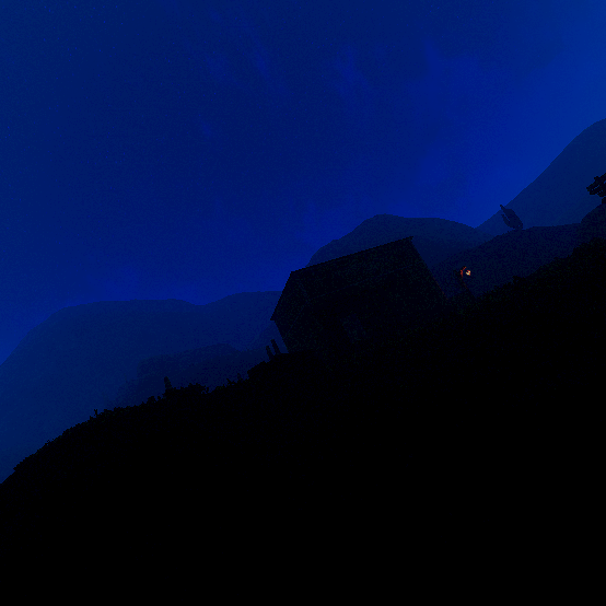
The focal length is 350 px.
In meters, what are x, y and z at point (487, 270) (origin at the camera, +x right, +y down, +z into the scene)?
(20.35, -3.58, 38.13)

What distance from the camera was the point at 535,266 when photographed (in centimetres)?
3581

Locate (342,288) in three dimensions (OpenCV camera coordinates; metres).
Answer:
(2.71, -1.01, 23.47)

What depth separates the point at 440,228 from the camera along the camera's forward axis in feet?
207

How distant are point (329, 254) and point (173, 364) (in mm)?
37294

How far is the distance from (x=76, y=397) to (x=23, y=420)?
1087 cm

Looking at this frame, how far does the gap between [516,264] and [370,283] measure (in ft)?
72.0

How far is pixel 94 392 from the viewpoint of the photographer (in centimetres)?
7858

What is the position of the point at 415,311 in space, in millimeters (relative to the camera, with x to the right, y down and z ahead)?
(7791, 547, 24137)

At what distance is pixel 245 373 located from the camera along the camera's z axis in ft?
164

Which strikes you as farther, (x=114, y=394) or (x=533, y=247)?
(x=114, y=394)

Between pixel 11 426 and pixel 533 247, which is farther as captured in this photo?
pixel 11 426

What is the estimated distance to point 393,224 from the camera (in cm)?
7226

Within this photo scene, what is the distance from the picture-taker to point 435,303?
2484cm

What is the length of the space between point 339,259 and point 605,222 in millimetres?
24538

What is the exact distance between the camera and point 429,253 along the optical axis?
53025 mm

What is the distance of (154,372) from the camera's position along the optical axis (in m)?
56.6

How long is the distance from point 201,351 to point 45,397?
44.2 metres

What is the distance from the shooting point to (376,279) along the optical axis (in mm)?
24468

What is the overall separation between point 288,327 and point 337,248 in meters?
49.3
